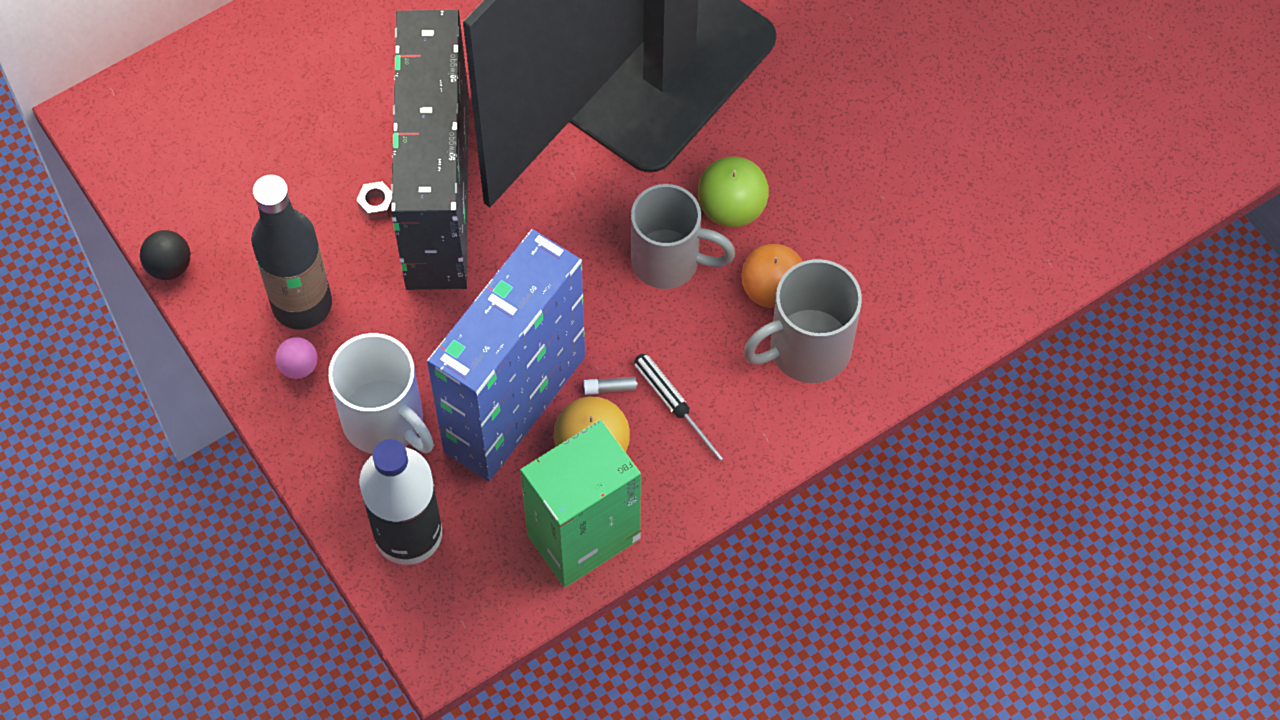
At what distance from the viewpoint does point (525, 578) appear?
7.505ft

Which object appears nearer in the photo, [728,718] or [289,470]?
[289,470]

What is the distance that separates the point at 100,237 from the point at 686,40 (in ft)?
2.453

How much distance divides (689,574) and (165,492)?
2.363ft

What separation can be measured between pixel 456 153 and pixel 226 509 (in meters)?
1.179

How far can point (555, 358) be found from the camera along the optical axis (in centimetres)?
229.1

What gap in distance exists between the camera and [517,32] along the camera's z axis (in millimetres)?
2156

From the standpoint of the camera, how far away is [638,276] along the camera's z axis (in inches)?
95.07

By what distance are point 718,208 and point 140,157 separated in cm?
58.7

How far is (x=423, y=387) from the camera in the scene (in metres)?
2.367

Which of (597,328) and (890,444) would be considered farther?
(890,444)

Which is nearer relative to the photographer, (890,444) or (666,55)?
(666,55)

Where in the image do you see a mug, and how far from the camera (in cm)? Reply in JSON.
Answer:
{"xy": [378, 393], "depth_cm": 236.0}

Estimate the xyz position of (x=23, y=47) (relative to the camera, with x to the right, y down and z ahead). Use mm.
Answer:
(-604, -306, 2404)

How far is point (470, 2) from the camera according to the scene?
2547 millimetres

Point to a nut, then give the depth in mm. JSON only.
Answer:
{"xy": [373, 192], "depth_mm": 2445}

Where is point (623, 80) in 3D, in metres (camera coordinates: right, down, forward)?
(-0.017, -0.284, 2.497)

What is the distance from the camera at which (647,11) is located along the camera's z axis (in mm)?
2377

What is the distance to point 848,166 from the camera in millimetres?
2469
